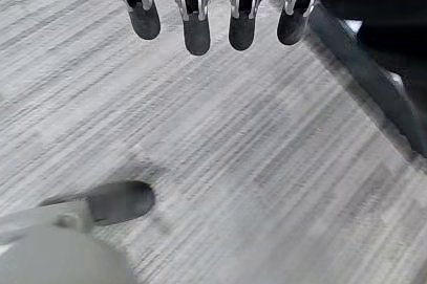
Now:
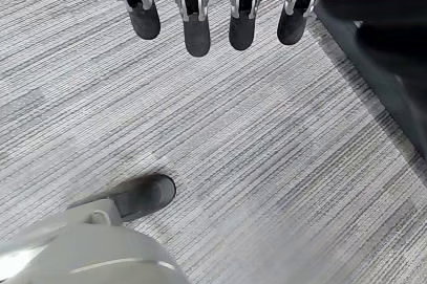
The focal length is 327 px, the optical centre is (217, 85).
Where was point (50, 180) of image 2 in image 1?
[18, 180]
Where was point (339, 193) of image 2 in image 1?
[314, 164]
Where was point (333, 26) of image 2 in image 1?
hidden
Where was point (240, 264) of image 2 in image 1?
[222, 243]
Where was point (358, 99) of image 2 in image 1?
[325, 69]
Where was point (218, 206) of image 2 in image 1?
[196, 189]
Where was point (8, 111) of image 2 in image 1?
out of view
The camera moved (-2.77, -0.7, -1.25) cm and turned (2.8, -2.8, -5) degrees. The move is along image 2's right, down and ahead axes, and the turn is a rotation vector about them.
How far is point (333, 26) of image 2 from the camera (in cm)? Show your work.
Same point in image 1: hidden, so can't triangulate
Depth ≈ 67.0 cm
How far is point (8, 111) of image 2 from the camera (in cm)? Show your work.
Same point in image 1: out of view, so can't triangulate
Depth ≈ 53.9 cm
